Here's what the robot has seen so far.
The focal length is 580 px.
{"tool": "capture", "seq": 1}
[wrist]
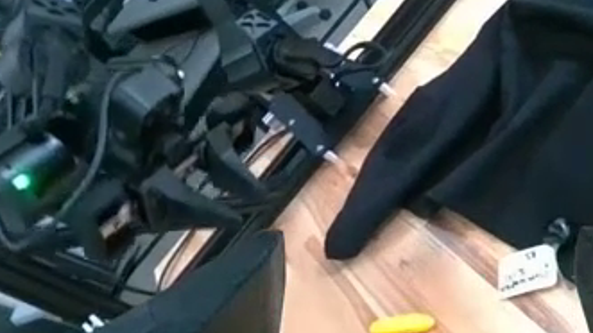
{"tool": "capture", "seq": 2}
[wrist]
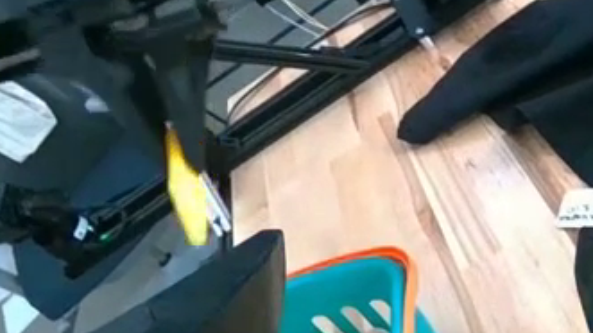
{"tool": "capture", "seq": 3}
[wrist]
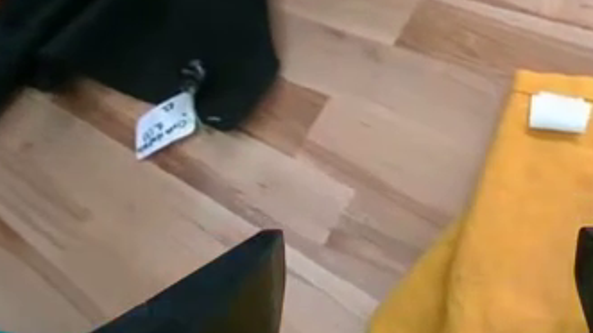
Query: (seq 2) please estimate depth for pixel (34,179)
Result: approx. 1.909 m
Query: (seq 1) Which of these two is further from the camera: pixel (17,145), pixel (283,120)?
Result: pixel (283,120)
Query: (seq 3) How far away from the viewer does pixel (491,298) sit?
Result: approx. 0.238 m
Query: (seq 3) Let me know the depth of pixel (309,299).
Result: approx. 0.305 m
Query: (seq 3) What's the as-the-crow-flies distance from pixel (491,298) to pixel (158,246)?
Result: approx. 0.210 m
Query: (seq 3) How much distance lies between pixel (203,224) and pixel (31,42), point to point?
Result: approx. 0.233 m
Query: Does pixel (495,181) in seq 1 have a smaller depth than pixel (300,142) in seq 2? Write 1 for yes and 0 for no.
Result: 1
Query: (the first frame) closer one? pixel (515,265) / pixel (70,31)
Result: pixel (515,265)
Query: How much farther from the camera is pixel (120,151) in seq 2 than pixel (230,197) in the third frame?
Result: 1.554 m
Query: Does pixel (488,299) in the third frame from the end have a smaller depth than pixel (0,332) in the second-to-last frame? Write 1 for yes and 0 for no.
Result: 1
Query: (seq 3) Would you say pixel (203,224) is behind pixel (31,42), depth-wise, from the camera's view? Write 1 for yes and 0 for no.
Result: 0
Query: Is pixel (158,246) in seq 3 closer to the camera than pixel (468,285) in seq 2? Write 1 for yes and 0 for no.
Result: 1
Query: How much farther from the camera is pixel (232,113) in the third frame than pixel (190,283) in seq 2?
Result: 0.288 m
